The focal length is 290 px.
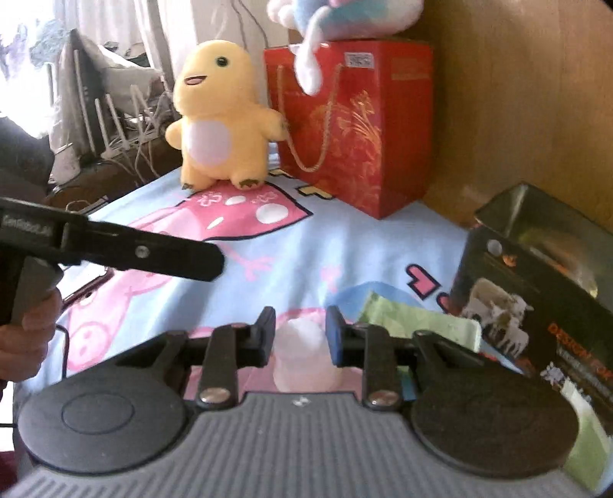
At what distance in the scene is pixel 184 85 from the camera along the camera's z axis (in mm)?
281

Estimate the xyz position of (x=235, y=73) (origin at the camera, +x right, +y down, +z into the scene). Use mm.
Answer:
(-78, -212, 293)

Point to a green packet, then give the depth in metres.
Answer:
(421, 321), 0.180 metres

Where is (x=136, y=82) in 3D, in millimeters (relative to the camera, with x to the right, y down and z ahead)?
(-433, -438, 567)

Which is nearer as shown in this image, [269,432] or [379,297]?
[269,432]

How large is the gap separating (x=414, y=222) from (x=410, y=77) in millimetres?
154

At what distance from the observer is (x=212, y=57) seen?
0.275 metres

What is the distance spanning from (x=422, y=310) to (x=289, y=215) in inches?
7.38

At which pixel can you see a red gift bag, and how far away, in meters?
(356, 126), 0.262 meters

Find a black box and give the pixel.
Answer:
(536, 299)

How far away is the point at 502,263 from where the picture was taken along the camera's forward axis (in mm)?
139

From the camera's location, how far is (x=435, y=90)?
9.99 inches

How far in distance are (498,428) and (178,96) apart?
0.382m

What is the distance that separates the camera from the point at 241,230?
0.309 m

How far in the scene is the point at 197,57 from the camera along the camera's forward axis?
273 mm

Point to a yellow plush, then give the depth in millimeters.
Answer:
(218,114), 314 millimeters

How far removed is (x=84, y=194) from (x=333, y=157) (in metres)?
0.614

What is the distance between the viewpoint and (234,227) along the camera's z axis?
31.3 centimetres

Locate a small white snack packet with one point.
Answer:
[302,356]

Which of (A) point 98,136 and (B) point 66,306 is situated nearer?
(B) point 66,306

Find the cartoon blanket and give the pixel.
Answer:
[345, 245]

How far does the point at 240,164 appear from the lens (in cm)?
35.8

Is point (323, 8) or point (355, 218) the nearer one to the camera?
point (323, 8)
